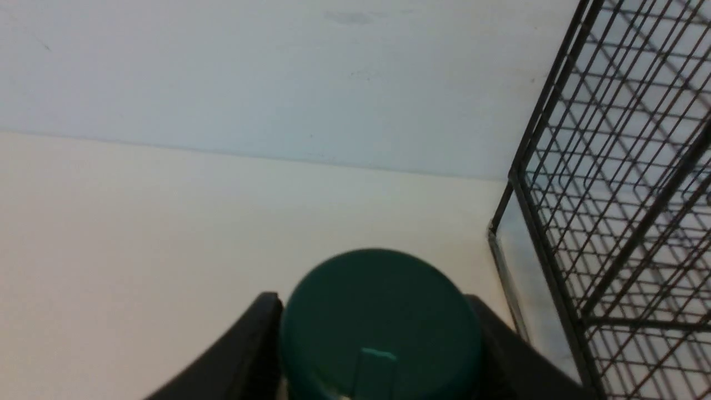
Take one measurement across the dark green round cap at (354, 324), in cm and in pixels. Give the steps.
Real size ≈ 3.6 cm
Edge pixels: (281, 324), (479, 324)
Size in the image = 479 - 281 = 198 px
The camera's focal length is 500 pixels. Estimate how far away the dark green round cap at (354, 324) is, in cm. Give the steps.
Distance = focal length · real size / size in the image = 500 · 3.6 / 198 = 9.1 cm
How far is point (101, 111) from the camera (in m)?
0.278
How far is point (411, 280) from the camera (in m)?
0.098
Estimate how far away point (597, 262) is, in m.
0.285
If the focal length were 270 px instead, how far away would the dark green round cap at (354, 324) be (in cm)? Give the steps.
Distance = focal length · real size / size in the image = 270 · 3.6 / 198 = 4.9 cm
